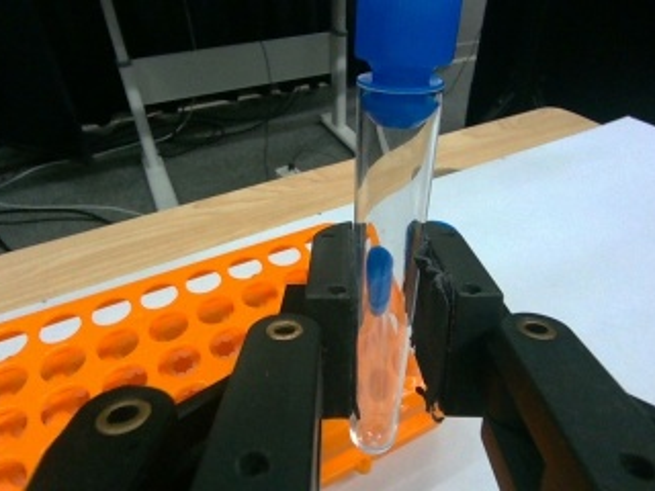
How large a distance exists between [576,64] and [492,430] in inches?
55.12

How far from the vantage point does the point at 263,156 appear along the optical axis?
1.740 m

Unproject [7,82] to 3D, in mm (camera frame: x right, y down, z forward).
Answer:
(-981, -499, 1385)

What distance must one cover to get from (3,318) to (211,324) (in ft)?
0.556

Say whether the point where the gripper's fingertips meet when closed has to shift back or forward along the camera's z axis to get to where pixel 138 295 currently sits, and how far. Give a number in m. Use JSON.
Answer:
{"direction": "forward", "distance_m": 0.111}

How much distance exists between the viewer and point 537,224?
1.133 feet

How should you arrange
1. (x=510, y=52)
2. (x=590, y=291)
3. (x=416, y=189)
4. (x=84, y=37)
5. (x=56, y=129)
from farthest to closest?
(x=84, y=37)
(x=56, y=129)
(x=510, y=52)
(x=590, y=291)
(x=416, y=189)

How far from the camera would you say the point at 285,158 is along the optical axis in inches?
67.97

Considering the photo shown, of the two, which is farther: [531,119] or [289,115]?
[289,115]

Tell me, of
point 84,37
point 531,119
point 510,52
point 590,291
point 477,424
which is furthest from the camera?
point 84,37

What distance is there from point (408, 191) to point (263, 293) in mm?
167

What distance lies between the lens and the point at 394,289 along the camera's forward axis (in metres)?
0.082

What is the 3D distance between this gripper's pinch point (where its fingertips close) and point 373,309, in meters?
0.030

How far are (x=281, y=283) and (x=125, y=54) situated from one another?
142.7 centimetres

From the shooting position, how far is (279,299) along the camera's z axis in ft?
0.724

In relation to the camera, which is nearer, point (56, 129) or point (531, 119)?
point (531, 119)

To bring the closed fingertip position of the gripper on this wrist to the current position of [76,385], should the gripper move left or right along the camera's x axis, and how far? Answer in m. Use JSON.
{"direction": "left", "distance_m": 0.117}

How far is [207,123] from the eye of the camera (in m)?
1.958

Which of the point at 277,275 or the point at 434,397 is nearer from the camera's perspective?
the point at 434,397

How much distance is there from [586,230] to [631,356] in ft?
0.400

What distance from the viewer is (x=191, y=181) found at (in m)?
1.611

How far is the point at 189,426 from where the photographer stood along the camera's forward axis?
0.066 metres

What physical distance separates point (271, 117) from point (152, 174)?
65.4 cm

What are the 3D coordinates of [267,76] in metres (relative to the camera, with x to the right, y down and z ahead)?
(-0.225, -0.632, 1.670)

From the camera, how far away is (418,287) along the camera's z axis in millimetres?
85

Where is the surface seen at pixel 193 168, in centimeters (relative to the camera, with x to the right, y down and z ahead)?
(-49.8, -28.6, 167.0)

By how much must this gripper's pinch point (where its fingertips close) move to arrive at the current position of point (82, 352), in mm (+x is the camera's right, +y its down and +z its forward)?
(-121, 40, 86)
